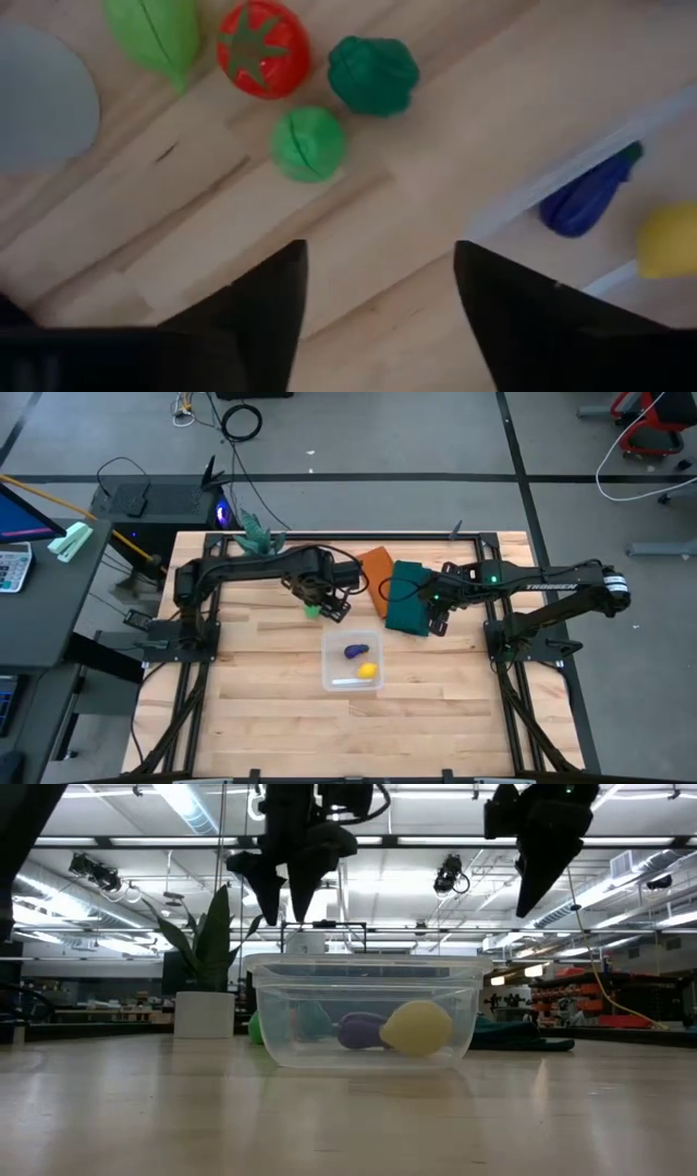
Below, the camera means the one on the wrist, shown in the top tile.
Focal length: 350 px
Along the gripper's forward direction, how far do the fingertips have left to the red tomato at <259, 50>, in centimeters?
11.0 cm.
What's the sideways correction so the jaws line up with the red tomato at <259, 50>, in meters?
Left: 0.060 m.
